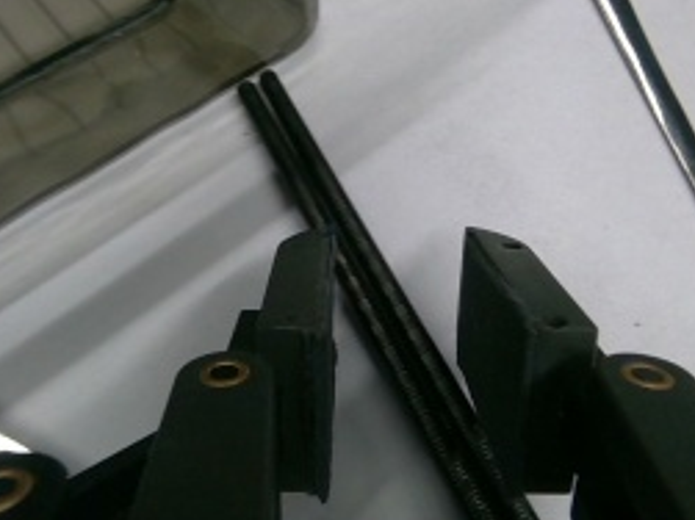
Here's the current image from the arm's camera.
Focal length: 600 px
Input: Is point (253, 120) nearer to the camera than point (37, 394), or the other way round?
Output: point (37, 394)
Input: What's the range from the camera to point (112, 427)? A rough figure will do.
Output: 11 centimeters
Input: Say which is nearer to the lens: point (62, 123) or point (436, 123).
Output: point (62, 123)
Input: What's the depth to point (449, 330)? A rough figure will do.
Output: 12 centimeters
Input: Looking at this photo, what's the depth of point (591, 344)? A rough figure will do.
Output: 7 centimeters
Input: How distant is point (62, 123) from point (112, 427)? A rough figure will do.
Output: 6 centimeters
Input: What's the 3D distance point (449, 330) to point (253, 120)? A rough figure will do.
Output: 6 centimeters
